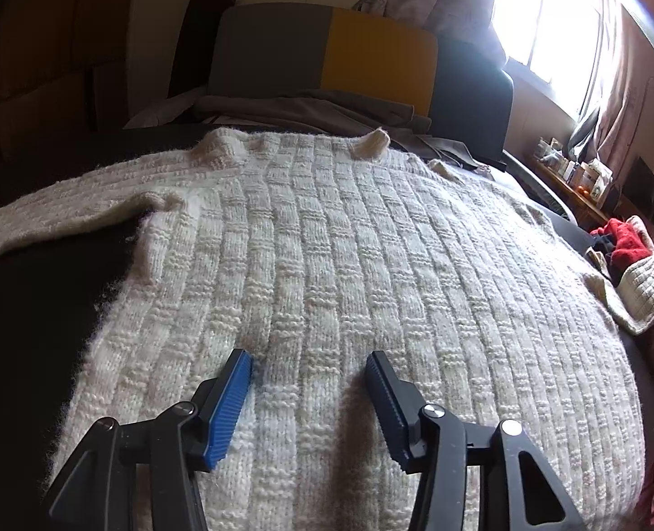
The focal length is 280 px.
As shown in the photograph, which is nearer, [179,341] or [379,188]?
[179,341]

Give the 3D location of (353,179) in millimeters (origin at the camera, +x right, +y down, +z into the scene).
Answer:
(25, -81, 255)

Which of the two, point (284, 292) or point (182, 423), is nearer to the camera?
point (182, 423)

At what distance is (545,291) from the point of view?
0.19m

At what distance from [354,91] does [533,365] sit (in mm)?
909

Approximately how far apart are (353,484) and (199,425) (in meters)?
0.07

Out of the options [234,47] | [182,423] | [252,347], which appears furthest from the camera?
[234,47]

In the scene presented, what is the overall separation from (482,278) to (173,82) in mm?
1165

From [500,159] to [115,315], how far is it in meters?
1.22

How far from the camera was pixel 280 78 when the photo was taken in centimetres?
76.0

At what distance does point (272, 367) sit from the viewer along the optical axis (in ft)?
0.38

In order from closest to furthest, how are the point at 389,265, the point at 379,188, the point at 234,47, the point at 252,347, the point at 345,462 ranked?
1. the point at 345,462
2. the point at 252,347
3. the point at 389,265
4. the point at 379,188
5. the point at 234,47

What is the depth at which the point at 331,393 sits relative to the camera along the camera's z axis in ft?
0.37

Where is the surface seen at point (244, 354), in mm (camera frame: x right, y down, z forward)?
(-35, 37, 110)

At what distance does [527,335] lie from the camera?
15.3cm

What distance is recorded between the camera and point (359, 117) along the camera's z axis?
712 mm

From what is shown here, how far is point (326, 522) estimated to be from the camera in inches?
2.82

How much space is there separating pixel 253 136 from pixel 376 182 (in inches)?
5.93

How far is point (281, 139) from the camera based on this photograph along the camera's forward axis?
29.6 centimetres

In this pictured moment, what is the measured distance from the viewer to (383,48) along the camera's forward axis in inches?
28.39

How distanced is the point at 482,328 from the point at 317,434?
11.6 cm

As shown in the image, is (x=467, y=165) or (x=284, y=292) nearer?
(x=284, y=292)

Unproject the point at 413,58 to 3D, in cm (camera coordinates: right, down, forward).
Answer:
(31.0, -71.6, 73.7)
